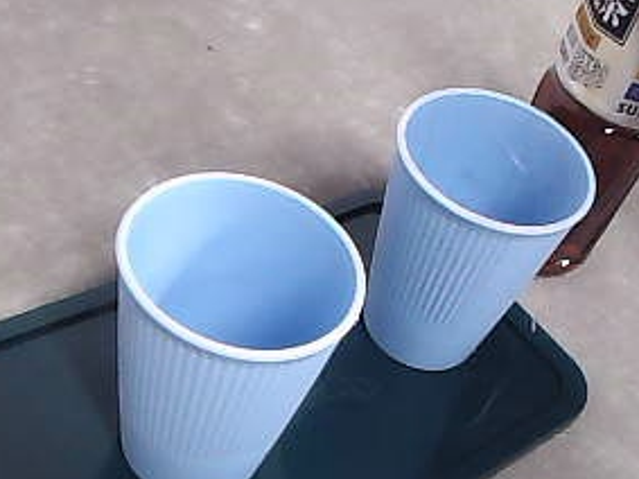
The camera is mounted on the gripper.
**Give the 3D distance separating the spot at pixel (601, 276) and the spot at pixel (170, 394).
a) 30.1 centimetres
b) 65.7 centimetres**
a

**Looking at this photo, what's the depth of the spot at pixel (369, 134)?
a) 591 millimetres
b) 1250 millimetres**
a

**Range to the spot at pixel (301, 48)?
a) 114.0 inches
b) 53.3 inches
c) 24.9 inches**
c

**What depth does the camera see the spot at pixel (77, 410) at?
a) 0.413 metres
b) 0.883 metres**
a

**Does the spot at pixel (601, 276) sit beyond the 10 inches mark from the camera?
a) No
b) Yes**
b

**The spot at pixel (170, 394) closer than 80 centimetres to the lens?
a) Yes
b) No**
a

